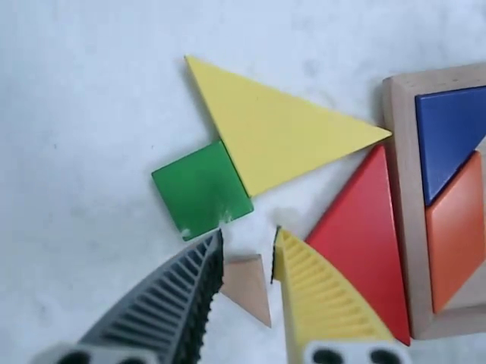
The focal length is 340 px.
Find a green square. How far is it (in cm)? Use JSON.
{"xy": [201, 190], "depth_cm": 15.6}
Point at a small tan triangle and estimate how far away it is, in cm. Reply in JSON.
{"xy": [250, 288], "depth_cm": 16.6}
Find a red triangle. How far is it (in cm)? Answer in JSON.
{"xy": [364, 236], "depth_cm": 15.6}
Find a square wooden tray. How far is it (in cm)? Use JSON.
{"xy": [399, 159], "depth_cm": 15.6}
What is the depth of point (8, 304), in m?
0.172
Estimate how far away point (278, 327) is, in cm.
16.9
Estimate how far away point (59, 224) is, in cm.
16.8
